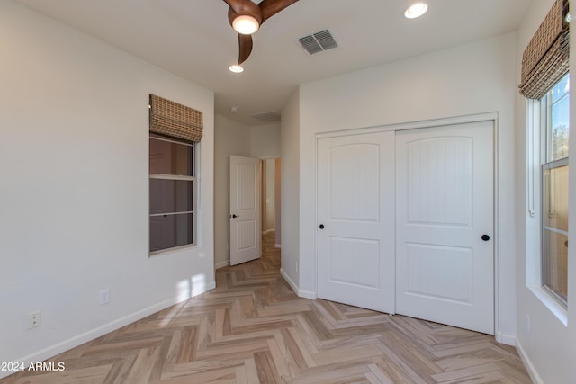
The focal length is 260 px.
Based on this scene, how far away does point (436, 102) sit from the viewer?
2.45m

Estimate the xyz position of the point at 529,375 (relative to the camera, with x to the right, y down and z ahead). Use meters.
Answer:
(1.70, 1.29, 1.80)

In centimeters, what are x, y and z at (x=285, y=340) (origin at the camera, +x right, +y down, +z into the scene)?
(-2, 131, 225)

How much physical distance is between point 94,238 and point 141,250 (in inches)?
18.4

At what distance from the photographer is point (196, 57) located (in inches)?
101

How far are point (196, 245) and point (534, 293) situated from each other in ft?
10.6

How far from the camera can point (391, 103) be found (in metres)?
2.65

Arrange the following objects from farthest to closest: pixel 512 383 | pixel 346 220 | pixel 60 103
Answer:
pixel 346 220, pixel 60 103, pixel 512 383

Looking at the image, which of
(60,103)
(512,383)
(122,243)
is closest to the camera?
(512,383)

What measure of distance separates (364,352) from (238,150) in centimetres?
377

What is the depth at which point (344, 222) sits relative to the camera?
9.70 ft

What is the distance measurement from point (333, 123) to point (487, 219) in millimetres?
1767

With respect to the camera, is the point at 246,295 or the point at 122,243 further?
the point at 246,295

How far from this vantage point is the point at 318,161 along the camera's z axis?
309cm

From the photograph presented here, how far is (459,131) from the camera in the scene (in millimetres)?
2408

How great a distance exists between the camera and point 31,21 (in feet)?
6.29

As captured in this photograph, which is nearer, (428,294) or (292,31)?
(292,31)

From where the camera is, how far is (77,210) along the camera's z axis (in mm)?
2162

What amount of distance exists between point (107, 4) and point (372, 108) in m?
2.43

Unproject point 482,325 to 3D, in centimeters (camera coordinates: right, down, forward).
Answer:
(177, 121, 232)

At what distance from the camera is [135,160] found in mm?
2576

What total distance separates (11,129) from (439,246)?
12.0ft

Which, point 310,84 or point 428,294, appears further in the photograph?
point 310,84
